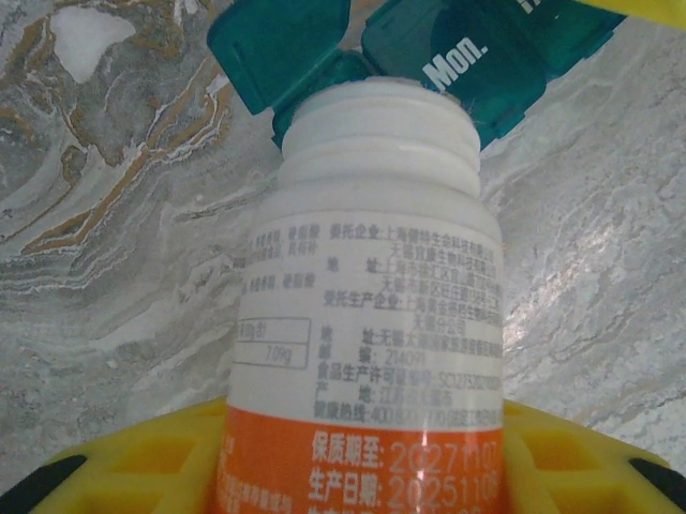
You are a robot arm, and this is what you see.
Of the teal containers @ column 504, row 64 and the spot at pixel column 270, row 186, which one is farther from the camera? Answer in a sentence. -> My answer is the spot at pixel column 270, row 186.
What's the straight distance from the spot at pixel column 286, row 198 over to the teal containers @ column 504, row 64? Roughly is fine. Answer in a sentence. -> My estimate is 7 centimetres.
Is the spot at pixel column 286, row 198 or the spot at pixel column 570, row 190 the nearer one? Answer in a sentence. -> The spot at pixel column 286, row 198 is closer to the camera.
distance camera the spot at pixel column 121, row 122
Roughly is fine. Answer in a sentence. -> I'd say 11 centimetres.
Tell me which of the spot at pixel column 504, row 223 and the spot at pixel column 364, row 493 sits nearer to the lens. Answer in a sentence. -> The spot at pixel column 364, row 493 is closest.
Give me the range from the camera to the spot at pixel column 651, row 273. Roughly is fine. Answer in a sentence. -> The spot at pixel column 651, row 273 sits about 13 centimetres away.
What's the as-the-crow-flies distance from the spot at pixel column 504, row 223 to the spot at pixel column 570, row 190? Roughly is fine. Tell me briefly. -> About 2 centimetres apart.
